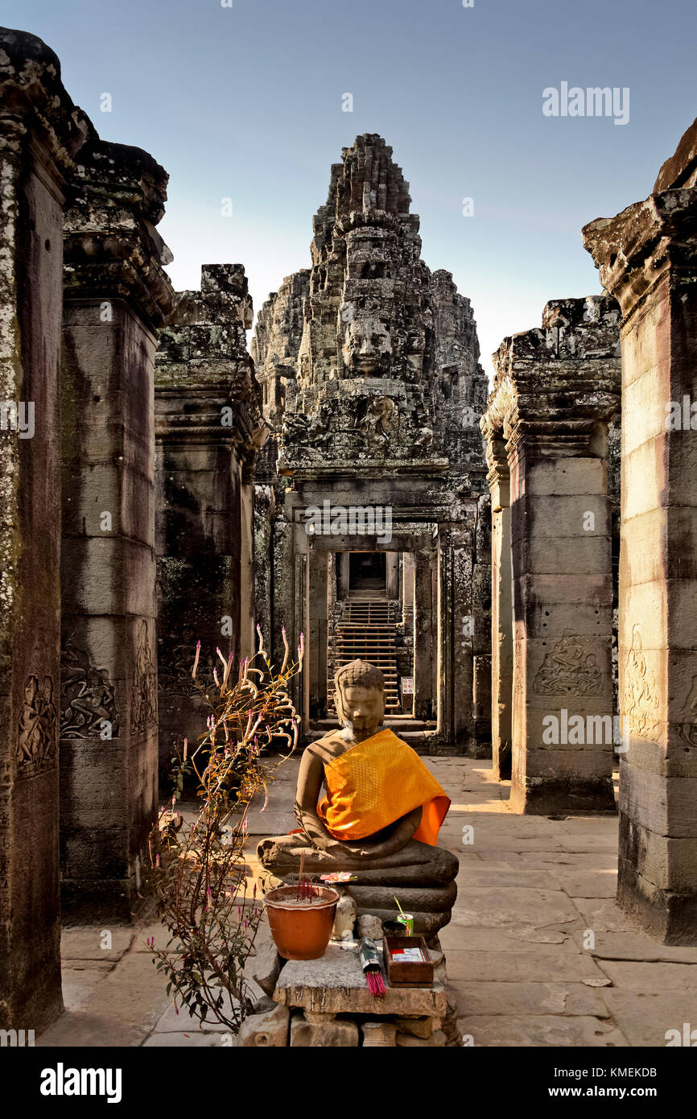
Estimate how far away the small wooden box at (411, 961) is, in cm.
281.8
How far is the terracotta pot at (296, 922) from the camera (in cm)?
300.2
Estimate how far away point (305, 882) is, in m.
3.180
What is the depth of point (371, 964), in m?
2.848
